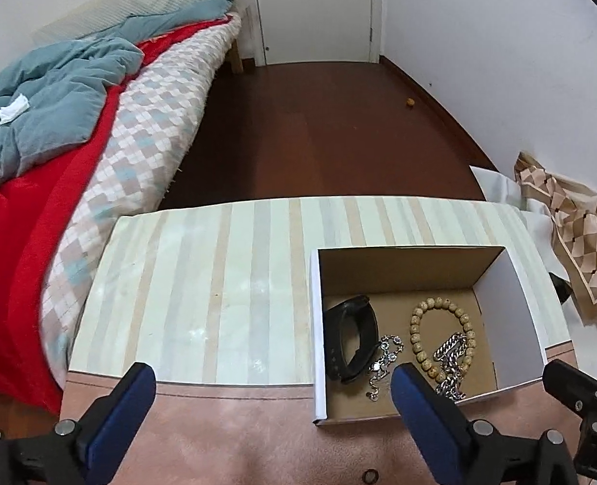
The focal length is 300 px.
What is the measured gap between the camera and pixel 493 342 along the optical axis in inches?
8.95

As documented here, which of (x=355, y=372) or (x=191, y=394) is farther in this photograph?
(x=191, y=394)

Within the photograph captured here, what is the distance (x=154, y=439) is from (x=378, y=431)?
0.618ft

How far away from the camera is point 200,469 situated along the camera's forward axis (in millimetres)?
174

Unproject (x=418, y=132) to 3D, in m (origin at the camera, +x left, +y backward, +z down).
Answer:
(-0.591, -1.303, -0.549)

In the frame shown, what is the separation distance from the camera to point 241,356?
23.7 centimetres

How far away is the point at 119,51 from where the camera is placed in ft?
1.87

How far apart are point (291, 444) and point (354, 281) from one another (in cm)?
14.5

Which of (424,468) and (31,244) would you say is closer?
(424,468)

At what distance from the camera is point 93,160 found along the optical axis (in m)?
0.38

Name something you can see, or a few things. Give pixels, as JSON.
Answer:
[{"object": "small ring", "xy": [370, 476]}]

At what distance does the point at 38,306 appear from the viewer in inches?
8.65

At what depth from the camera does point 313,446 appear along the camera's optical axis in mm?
189

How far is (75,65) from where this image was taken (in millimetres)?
541

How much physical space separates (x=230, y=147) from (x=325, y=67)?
119.8 cm

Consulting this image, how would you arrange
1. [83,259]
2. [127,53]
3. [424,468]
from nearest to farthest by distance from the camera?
[424,468], [83,259], [127,53]

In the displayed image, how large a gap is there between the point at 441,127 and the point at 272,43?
132.4cm

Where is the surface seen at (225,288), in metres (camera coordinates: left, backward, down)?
(0.071, -0.280, 0.044)
